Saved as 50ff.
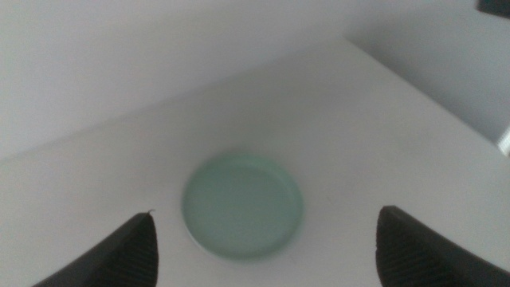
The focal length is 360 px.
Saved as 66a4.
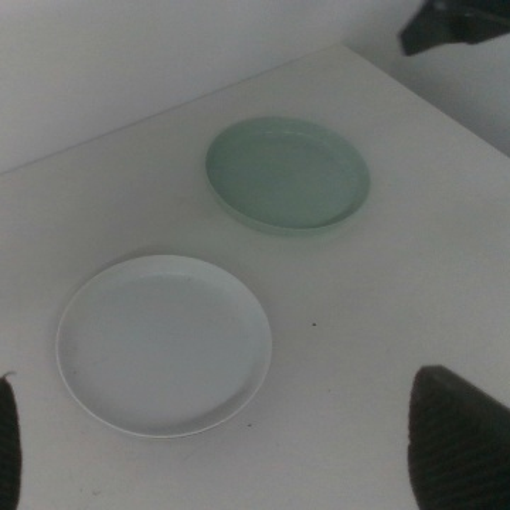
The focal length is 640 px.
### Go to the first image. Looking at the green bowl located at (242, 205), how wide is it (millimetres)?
The width across the green bowl located at (242, 205) works out to 190 mm.

